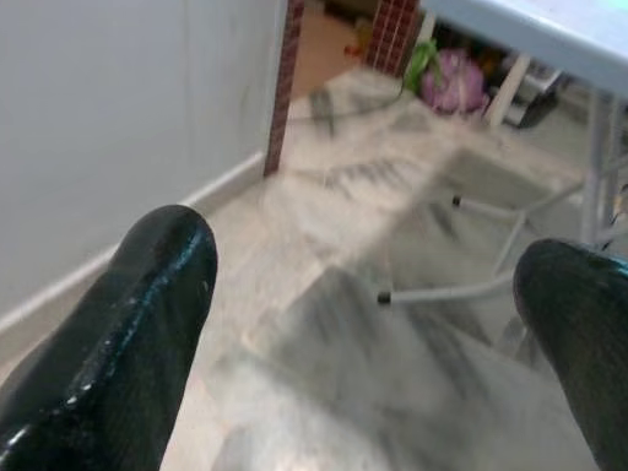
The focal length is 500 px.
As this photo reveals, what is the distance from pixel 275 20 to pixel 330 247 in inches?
21.35

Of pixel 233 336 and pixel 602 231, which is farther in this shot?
pixel 233 336

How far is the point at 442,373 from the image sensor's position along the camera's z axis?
1046 millimetres

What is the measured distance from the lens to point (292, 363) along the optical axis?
1.003 metres

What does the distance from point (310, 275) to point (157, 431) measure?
110.0 centimetres

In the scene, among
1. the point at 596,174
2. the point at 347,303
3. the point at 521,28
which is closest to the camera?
the point at 521,28

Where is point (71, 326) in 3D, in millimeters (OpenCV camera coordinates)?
(-31, 12, 66)

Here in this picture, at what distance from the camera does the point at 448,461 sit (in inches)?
36.09

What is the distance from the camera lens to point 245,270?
1148 mm

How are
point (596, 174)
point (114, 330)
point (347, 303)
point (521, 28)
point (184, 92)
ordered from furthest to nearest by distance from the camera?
point (347, 303) > point (184, 92) > point (596, 174) > point (521, 28) > point (114, 330)

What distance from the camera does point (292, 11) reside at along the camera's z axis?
108.6cm

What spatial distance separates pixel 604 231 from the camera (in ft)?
2.843

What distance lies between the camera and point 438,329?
1129 millimetres

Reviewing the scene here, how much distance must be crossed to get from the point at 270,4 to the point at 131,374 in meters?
1.098

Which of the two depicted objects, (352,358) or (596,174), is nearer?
(596,174)

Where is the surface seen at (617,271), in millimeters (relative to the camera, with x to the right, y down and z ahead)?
(50, 6, 79)

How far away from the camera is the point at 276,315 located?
107.6cm

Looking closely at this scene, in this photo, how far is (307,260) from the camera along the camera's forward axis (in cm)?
120.5

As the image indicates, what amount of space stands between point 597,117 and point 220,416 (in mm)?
813

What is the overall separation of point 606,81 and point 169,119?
74.2cm

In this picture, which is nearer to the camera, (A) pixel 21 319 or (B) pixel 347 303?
(A) pixel 21 319

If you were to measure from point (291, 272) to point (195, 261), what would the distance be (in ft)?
3.544

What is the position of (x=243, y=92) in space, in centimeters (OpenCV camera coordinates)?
(-15.8, -32.1, 112.6)
